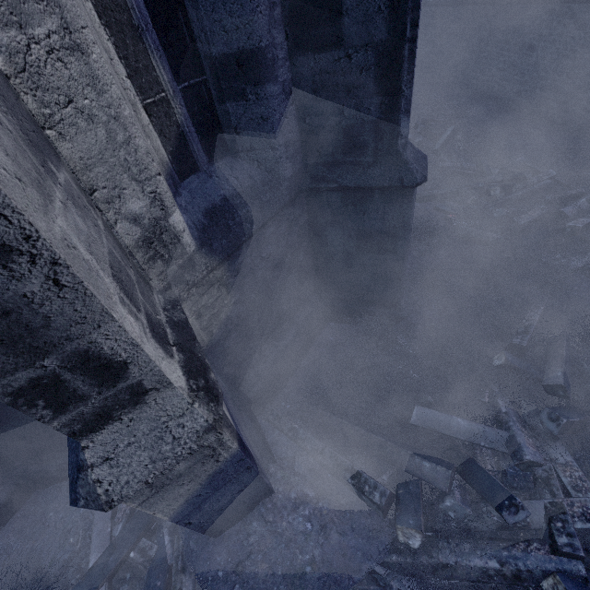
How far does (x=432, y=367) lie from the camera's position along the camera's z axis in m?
3.80

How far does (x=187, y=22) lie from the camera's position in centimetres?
236

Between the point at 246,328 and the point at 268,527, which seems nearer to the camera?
the point at 268,527

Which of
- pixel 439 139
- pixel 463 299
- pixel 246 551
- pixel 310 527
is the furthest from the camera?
pixel 439 139

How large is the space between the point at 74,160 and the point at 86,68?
49 cm

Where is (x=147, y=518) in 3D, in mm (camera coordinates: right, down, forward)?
(-1576, 2396, 3162)

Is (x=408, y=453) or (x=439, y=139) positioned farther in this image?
(x=439, y=139)

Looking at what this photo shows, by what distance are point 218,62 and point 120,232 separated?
5.65 ft

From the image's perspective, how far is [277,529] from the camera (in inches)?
107

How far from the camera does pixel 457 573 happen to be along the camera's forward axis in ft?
8.09

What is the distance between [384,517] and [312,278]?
296 centimetres

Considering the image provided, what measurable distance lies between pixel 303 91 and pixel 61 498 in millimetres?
5455

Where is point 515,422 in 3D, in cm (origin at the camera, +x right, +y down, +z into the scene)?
(231, 134, 309)

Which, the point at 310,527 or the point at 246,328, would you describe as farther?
the point at 246,328

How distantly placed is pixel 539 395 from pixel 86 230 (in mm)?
4484

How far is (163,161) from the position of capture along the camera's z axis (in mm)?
2428

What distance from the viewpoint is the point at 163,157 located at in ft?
7.95

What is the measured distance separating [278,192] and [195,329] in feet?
5.50

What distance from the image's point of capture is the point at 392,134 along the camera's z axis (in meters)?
2.96

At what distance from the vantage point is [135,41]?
2.09 metres

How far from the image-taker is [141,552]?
3.01m

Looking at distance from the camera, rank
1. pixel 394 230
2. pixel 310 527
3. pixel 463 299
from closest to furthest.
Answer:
pixel 310 527 → pixel 394 230 → pixel 463 299

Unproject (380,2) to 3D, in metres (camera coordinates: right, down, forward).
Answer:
(0.67, -2.30, 2.32)
